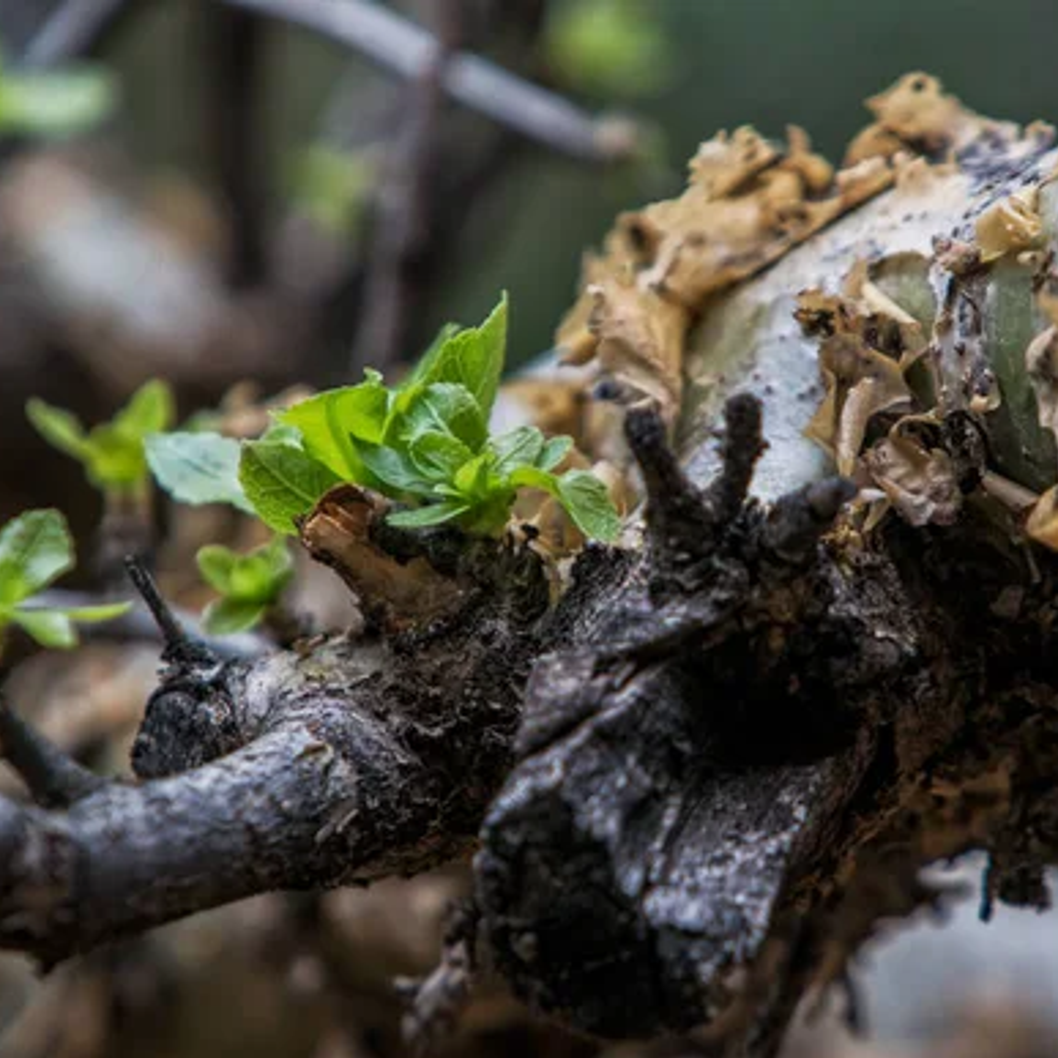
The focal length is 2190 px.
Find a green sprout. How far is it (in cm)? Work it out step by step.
Pixel: (395, 449)
Opposite edges: (148, 455), (570, 444)
Apparent size = sqrt((570 - 148)^2 + (455 - 444)^2) = 422 px
Actual size: about 4.0 cm
Distance from the camera = focal length * actual size / apparent size = 2190 * 4.0 / 422 = 20.8 cm
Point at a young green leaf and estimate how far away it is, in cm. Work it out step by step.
Pixel: (110, 438)
Opposite edges: (50, 444), (168, 427)
Apparent size = sqrt((168 - 50)^2 + (444 - 427)^2) = 119 px
Actual size: about 1.5 cm
Distance from the camera = focal length * actual size / apparent size = 2190 * 1.5 / 119 = 27.6 cm
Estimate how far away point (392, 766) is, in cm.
20.3
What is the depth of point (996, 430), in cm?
21.1
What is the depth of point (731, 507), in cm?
19.6
